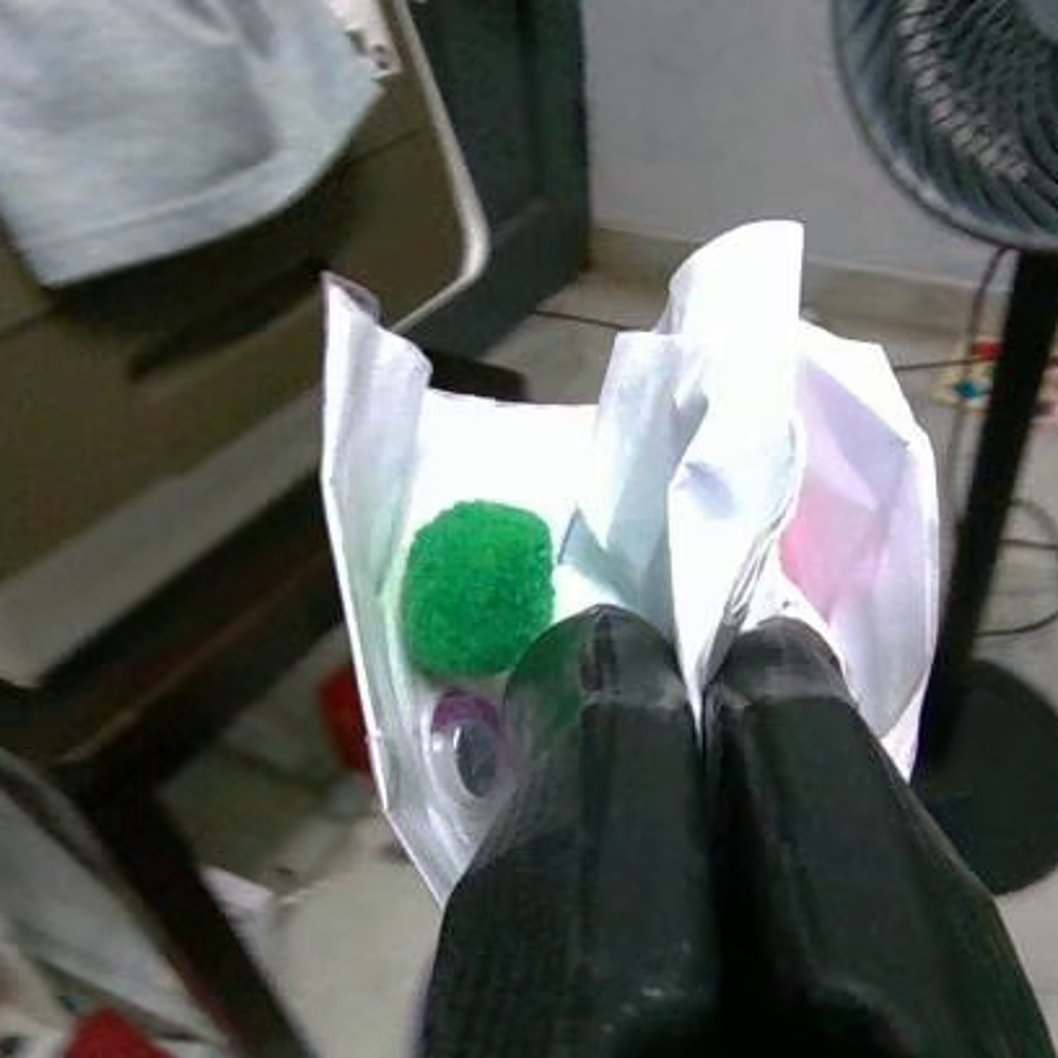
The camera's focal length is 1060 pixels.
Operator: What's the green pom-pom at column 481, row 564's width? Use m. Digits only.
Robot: 0.017
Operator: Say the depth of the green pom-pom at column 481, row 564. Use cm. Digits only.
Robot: 11.7
